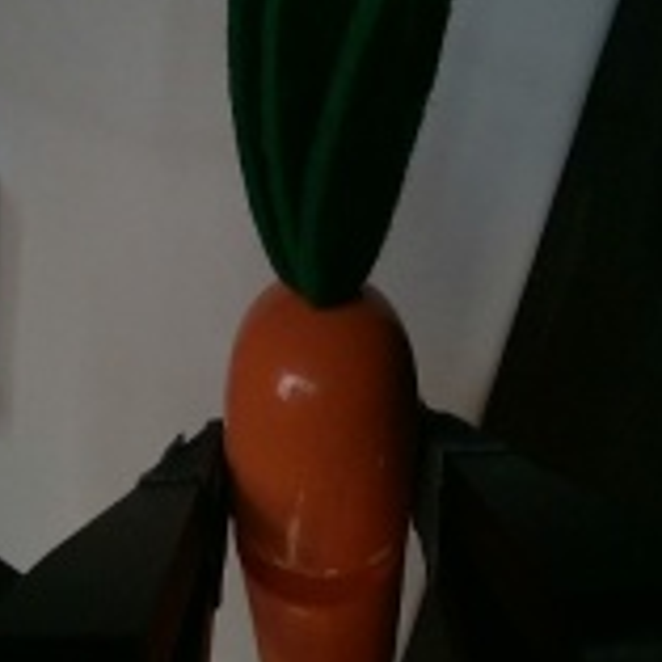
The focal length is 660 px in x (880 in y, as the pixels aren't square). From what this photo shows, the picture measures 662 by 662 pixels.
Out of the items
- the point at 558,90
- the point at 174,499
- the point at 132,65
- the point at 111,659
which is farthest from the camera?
the point at 132,65

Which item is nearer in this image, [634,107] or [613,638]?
[613,638]

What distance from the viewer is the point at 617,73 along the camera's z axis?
17.0 cm

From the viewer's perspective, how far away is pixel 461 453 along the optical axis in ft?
0.38

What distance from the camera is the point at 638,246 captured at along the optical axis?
180 millimetres

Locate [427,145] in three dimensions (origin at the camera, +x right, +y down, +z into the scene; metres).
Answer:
(0.026, -0.037, 0.183)

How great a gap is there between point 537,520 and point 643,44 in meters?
0.11

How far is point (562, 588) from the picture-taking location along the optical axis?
80mm

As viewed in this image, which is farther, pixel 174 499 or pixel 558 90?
pixel 558 90

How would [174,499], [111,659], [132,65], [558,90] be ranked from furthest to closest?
1. [132,65]
2. [558,90]
3. [174,499]
4. [111,659]

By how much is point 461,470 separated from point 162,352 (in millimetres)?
144

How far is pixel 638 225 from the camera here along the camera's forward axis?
179mm

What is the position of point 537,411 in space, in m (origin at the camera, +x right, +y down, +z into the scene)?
(0.060, 0.018, 0.197)

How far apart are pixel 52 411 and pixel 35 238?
0.05 meters

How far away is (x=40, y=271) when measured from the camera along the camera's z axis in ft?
0.79

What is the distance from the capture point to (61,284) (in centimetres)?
23.9

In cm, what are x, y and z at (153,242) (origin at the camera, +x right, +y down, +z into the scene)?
(-6.0, -2.2, 22.1)

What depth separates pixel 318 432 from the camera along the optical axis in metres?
0.11

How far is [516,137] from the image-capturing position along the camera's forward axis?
17.5cm

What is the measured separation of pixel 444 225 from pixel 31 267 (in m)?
0.15

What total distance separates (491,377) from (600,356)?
30 millimetres

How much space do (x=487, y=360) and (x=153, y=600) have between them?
0.436 feet

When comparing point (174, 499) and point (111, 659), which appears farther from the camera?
point (174, 499)
